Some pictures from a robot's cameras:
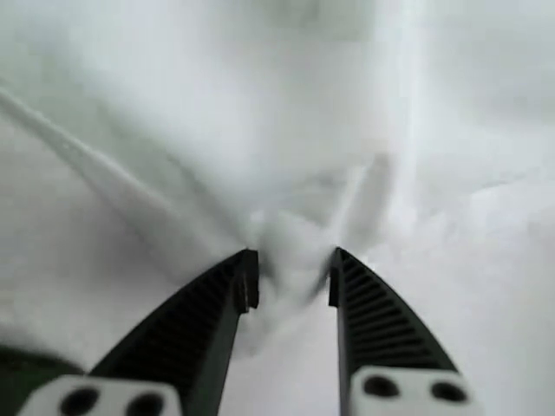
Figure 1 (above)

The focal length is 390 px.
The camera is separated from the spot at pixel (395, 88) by 4.2 inches.
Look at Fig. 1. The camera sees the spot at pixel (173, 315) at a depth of 3.8 inches.
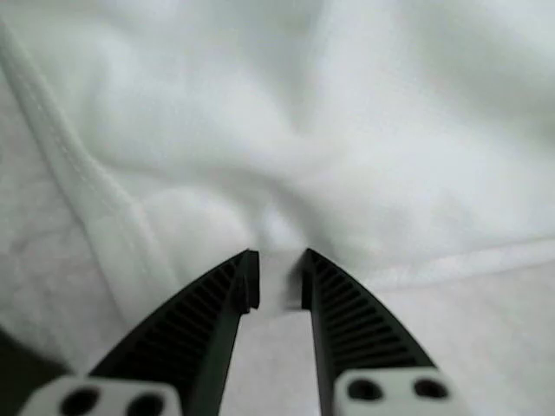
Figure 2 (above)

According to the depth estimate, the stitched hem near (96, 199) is 4.8 inches from the camera.
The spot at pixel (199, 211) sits 4.8 inches from the camera.
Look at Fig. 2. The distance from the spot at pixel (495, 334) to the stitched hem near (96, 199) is 5.2 inches.
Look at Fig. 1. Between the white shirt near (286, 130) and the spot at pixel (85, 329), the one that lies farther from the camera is the spot at pixel (85, 329).
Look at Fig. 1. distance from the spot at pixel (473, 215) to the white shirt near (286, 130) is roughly 2.6 inches
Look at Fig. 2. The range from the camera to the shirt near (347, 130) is 4.6 inches.
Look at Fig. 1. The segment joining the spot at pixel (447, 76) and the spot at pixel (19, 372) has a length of 6.1 inches.
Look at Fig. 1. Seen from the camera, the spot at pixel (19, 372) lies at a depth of 4.9 inches.
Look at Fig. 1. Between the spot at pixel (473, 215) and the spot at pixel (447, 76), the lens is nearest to the spot at pixel (447, 76).
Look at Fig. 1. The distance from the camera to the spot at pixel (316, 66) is 4.0 inches.
